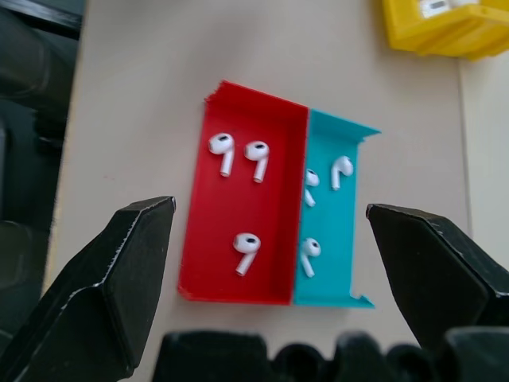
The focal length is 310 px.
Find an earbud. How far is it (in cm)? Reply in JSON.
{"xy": [221, 143], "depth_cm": 23.0}
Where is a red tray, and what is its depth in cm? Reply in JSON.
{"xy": [231, 206], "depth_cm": 23.7}
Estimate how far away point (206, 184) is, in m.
0.23
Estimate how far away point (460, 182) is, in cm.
34.6
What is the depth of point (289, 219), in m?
0.24
